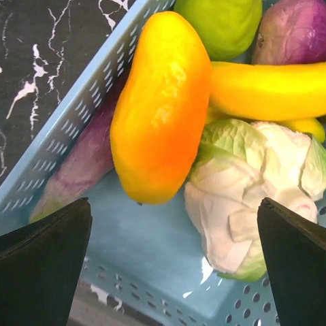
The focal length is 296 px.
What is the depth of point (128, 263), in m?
0.256
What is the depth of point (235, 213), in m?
0.197
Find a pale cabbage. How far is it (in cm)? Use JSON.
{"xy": [249, 183], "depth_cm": 19.4}
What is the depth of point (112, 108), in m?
0.216
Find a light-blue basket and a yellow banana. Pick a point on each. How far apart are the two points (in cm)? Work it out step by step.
Light-blue basket: pixel (161, 252), depth: about 26.3 cm
Yellow banana: pixel (297, 84), depth: about 19.5 cm
Difference in the image plane: about 16.1 cm
Depth difference = 26.3 - 19.5 = 6.8 cm
Total distance = sqrt(difference in the image plane^2 + depth difference^2) = sqrt(16.1^2 + 6.8^2) = 17.5 cm
